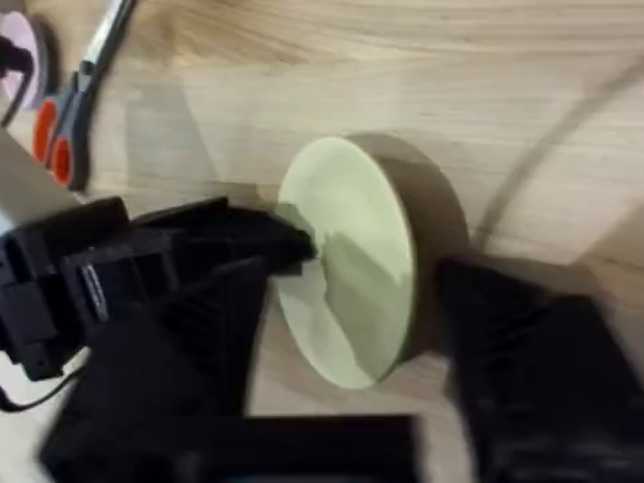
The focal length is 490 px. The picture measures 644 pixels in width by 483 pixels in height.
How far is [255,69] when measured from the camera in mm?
274

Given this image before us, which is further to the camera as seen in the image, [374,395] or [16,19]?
[16,19]

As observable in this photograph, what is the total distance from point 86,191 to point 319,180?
0.268 metres

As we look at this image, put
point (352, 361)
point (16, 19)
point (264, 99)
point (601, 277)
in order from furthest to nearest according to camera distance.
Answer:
point (16, 19) > point (264, 99) > point (352, 361) > point (601, 277)

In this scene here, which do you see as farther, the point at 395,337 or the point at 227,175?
the point at 227,175

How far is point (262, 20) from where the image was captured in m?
0.266

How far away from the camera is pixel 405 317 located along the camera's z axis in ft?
0.645

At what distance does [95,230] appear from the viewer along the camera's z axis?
245mm

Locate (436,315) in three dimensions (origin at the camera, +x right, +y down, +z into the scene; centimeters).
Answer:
(5.2, 3.4, 21.9)

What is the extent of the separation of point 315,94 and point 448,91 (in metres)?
0.073

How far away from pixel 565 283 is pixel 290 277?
135 mm

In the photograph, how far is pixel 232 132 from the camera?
0.293 meters

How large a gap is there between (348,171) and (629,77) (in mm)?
111

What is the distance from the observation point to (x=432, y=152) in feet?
0.690

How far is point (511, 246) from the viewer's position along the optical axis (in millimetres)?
193

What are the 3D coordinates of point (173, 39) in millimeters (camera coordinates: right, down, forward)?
(-95, -130, 319)

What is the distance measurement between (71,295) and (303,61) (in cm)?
15.5

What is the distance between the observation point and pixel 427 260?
219 millimetres

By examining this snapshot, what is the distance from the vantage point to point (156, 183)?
0.351 meters

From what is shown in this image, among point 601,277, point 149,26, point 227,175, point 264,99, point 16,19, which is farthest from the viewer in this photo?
point 16,19

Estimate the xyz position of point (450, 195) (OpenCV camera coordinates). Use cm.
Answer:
(5.5, -2.0, 20.7)

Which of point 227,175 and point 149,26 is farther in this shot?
point 149,26

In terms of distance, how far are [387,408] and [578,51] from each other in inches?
7.04
